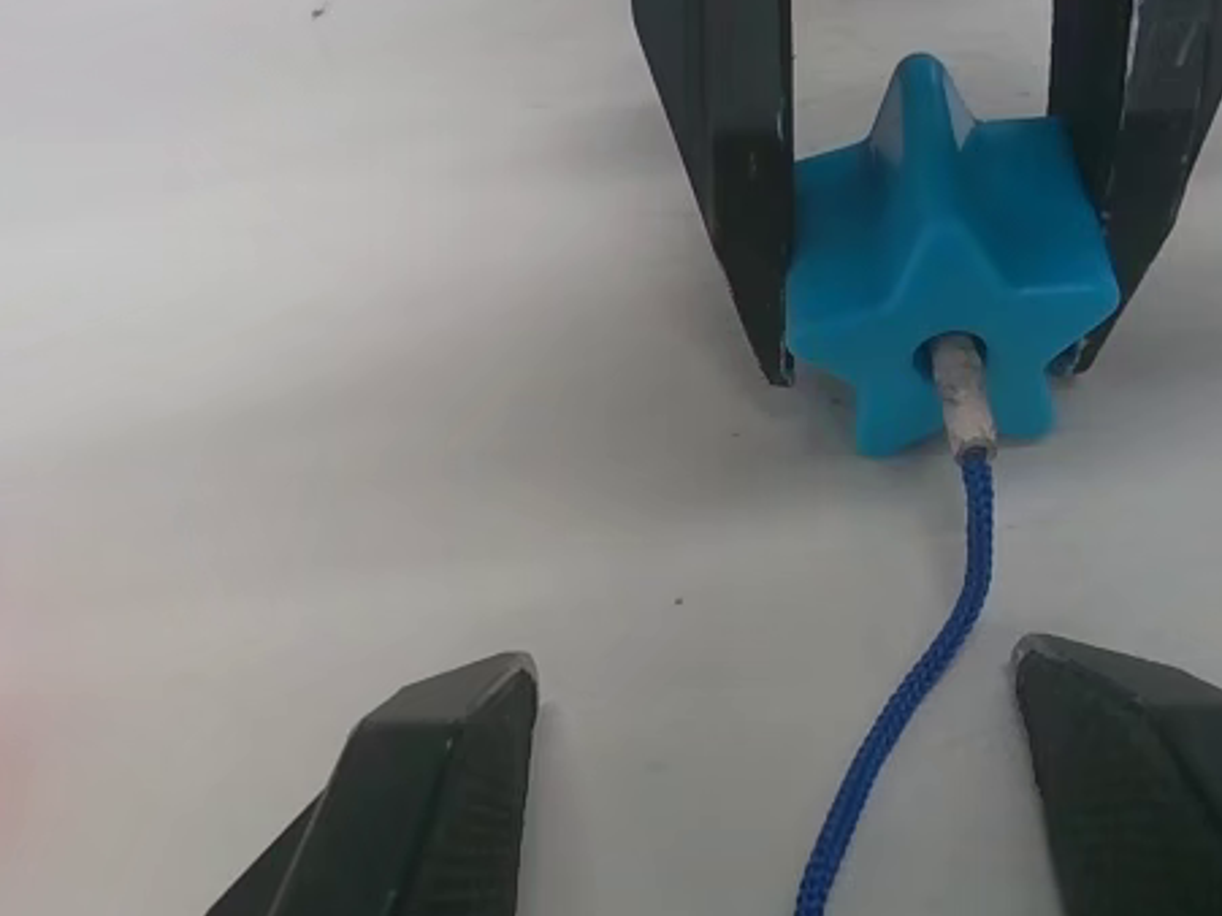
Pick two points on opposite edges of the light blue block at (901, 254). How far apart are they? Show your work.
Physical size ≈ 2.9 cm
Edges: (791, 267), (1098, 232)
Size in the image = √((1098 - 791)² + (267 - 232)²) = 309 px
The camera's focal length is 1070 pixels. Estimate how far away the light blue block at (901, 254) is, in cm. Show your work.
Depth = focal length · physical size / size in the image = 1070 · 2.9 / 309 = 10.0 cm
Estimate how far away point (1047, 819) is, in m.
0.085
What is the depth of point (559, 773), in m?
0.103
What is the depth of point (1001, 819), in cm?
9.4
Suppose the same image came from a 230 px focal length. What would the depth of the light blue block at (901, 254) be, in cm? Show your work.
Depth = focal length · physical size / size in the image = 230 · 2.9 / 309 = 2.2 cm
